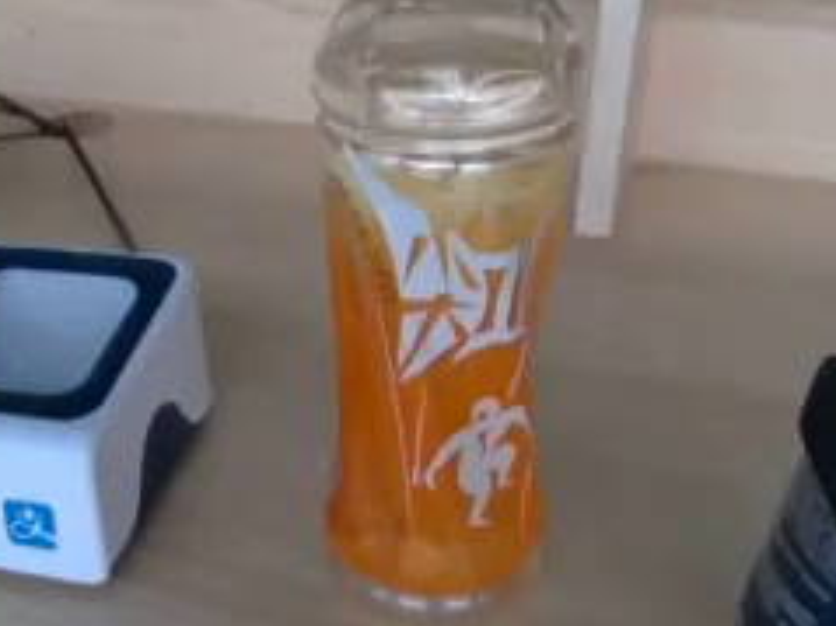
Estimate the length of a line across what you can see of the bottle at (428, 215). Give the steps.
Actual size ≈ 6.2 cm
Opposite edges: (327, 215), (568, 215)
Size in the image = 568 − 327 = 241 px
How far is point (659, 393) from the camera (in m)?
0.491
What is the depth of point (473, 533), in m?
0.341
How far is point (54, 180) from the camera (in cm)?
67.9
